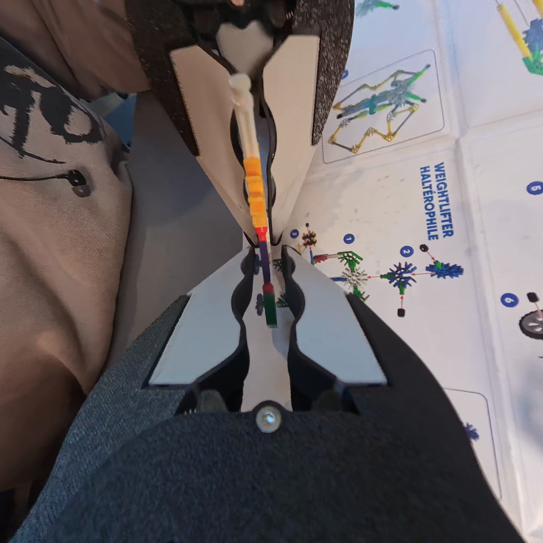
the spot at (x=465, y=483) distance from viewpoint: 45 mm
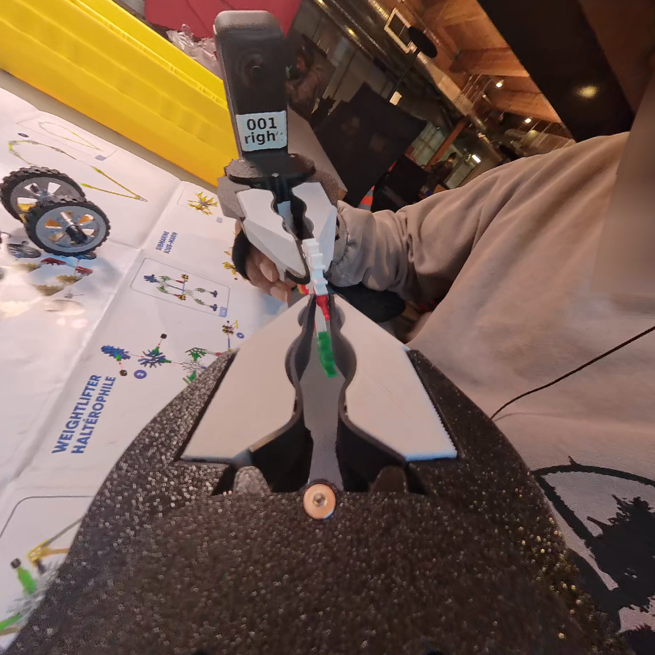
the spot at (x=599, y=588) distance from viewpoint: 166 mm
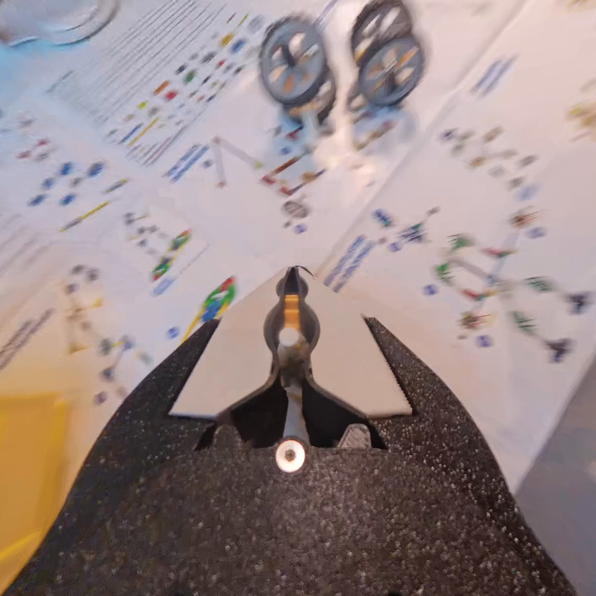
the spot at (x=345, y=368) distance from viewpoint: 77 mm
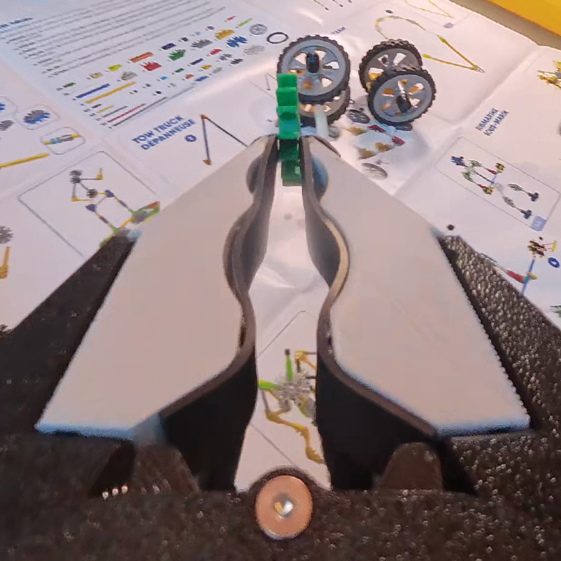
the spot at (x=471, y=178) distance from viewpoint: 305 mm
